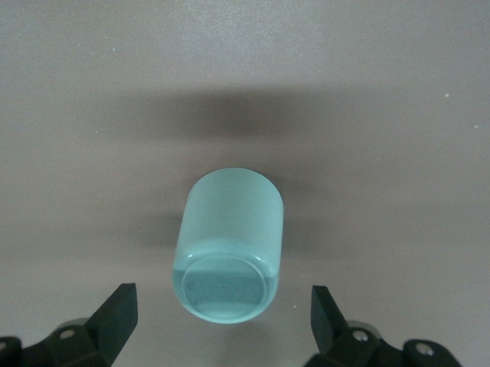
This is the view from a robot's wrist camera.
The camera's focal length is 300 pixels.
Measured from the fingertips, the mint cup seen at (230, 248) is 3 cm away.
